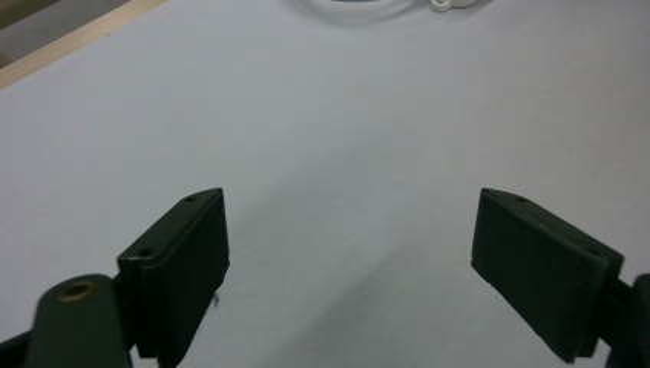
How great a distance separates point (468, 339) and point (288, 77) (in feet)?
0.636

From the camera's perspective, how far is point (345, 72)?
0.231 m

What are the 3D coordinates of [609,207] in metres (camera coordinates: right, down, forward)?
(0.129, 0.011, 0.150)

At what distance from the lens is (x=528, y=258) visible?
0.255 feet

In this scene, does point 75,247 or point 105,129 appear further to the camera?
point 105,129

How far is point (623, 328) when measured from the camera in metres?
0.061

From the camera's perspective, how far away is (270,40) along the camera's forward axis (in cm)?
26.8

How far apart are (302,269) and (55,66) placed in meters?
0.315

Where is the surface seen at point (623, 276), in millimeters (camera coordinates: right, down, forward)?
(110, 34, 122)

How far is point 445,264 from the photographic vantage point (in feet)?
0.491

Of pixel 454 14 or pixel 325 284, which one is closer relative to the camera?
pixel 325 284

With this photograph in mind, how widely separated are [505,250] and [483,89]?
14.7cm

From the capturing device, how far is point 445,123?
0.193 metres

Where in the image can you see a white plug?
[460,5]

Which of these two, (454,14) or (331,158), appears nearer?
(331,158)

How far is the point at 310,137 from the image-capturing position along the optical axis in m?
0.205

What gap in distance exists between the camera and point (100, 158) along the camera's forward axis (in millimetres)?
226

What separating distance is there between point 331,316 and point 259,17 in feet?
0.844
